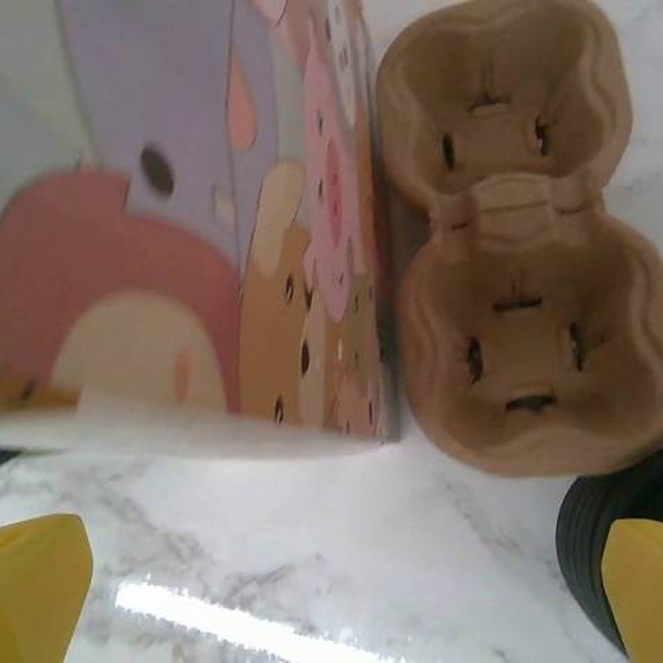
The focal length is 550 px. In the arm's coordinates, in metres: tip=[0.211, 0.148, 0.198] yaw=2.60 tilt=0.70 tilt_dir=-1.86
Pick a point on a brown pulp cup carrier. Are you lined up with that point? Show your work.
Brown pulp cup carrier: pixel (529, 235)
Going straight down, the gripper lands at: (426, 497)
Offset right in the picture: about 0.051 m
Offset up in the picture: about 0.107 m
Picture right, in the arm's axes = (cos(yaw), sin(yaw)) = (cos(2.60), sin(2.60)) = (-0.857, 0.516)
Picture up, in the arm's axes = (-sin(yaw), cos(yaw)) = (-0.516, -0.857)
Move = offset right * picture right + offset up * picture up = 0.051 * (-0.857, 0.516) + 0.107 * (-0.516, -0.857) = (-0.099, -0.065) m
Goal = tip + move = (0.211, 0.148) + (-0.099, -0.065) = (0.112, 0.083) m
Distance to move = sqrt((-0.099)^2 + (-0.065)^2) = 0.118 m
Lined up (within 0.02 m)? 0.118 >= 0.02, so no
